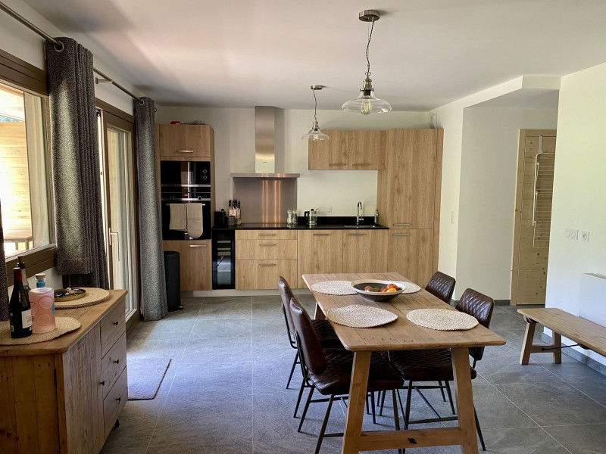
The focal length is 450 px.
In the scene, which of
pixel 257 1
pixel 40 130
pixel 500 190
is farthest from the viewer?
pixel 500 190

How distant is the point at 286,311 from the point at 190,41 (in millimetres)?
2001

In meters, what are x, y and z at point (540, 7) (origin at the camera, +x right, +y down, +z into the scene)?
(1.31, -1.22, 2.46)

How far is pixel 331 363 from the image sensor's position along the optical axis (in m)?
2.64

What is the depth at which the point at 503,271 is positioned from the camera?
18.1 ft

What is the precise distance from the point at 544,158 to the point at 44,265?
5359mm

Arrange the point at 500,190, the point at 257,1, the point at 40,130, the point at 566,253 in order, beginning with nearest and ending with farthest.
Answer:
the point at 257,1, the point at 40,130, the point at 566,253, the point at 500,190

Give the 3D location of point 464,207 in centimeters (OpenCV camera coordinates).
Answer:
(194, -23, 535)

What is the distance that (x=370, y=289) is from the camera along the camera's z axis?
3.14 m

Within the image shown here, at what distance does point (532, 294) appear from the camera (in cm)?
560

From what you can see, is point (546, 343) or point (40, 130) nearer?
point (40, 130)

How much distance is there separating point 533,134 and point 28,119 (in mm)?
5185

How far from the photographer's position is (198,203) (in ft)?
18.6

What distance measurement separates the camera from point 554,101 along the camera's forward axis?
475 centimetres

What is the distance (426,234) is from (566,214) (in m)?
2.05

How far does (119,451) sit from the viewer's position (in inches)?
100

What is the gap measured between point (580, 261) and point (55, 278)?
13.7 ft

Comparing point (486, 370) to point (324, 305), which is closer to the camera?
point (324, 305)

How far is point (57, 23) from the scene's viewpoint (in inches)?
113

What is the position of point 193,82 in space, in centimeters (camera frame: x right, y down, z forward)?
(-110, -145, 449)

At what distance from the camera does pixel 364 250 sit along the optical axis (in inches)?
232

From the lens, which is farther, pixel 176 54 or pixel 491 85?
pixel 491 85

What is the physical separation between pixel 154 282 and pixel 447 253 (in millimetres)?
3576
